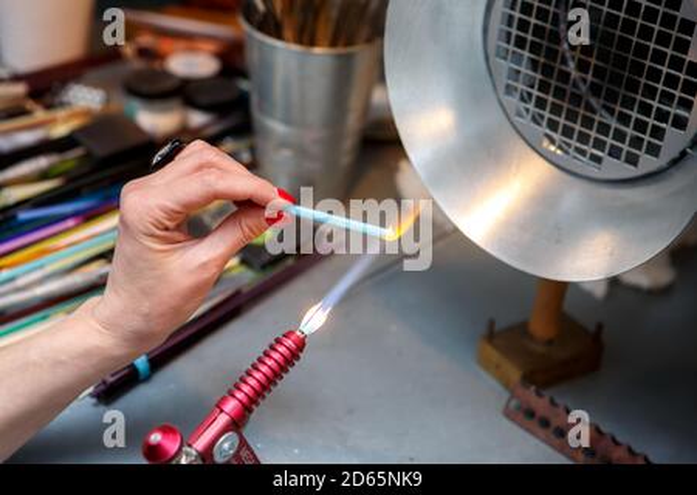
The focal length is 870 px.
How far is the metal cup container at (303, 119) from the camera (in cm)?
78.3
